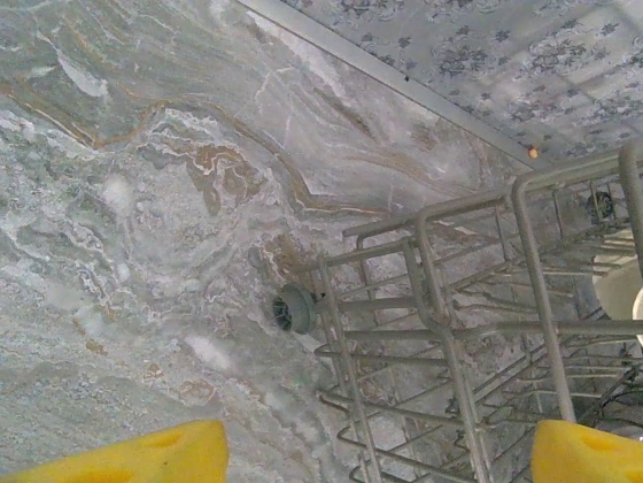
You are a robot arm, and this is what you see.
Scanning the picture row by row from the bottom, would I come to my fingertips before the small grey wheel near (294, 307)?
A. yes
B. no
A
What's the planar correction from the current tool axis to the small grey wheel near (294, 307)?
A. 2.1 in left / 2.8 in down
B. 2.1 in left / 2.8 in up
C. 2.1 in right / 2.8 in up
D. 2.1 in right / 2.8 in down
A
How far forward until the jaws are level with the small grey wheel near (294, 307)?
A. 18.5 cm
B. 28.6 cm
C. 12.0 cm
A
